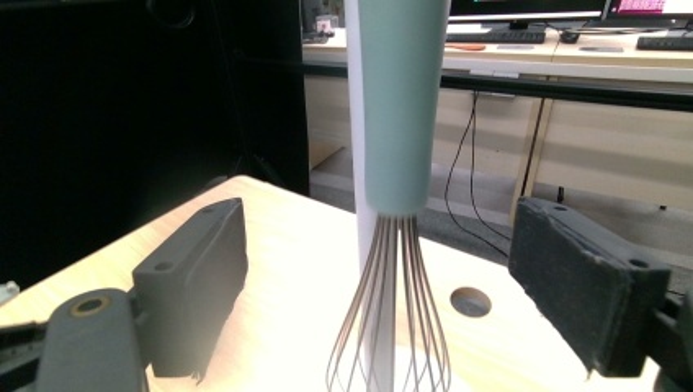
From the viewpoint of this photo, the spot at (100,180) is 4ft away.
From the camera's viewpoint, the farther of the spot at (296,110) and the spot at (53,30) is the spot at (296,110).
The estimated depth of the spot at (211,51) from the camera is 5ft.
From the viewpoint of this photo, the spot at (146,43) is 4ft away.
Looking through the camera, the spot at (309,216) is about 2ft away.
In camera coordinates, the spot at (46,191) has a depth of 4ft.
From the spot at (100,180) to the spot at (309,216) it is 4ft.
